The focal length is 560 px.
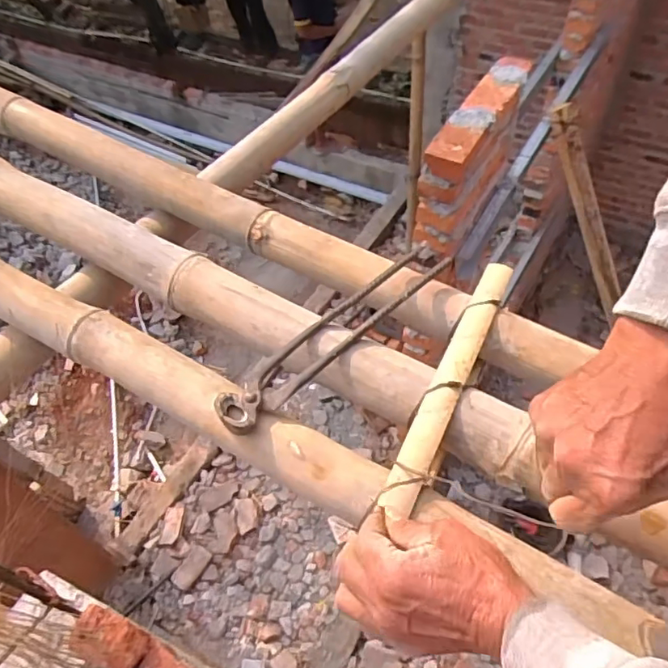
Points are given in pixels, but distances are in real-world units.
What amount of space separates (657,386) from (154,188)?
0.69 metres

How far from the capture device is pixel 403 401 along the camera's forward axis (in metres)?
0.57

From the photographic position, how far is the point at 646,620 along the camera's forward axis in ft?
1.48

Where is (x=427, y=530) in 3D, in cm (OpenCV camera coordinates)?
(7.0, 14.8, 42.3)

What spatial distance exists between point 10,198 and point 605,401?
2.524 feet

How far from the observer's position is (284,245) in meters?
0.73

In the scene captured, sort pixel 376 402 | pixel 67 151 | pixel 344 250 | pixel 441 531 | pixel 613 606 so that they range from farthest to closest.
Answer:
pixel 67 151 → pixel 344 250 → pixel 376 402 → pixel 613 606 → pixel 441 531

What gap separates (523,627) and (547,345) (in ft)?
1.09

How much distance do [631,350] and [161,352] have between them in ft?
1.49

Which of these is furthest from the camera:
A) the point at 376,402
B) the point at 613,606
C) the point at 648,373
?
the point at 376,402

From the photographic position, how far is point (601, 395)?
0.34m

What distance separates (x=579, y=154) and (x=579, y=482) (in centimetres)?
176.1

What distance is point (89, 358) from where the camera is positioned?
0.62m

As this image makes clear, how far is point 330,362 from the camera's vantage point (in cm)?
58.3

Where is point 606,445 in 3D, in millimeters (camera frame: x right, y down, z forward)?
(159, 65, 328)

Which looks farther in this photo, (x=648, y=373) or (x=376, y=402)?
(x=376, y=402)

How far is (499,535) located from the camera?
491 mm

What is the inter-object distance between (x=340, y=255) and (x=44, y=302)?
1.165 feet

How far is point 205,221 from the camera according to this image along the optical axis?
30.50 inches

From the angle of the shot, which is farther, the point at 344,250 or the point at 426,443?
the point at 344,250

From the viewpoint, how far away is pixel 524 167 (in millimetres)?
1632

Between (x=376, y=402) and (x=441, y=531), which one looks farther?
(x=376, y=402)

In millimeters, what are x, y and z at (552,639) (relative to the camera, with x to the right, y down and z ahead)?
(128, 179, 328)
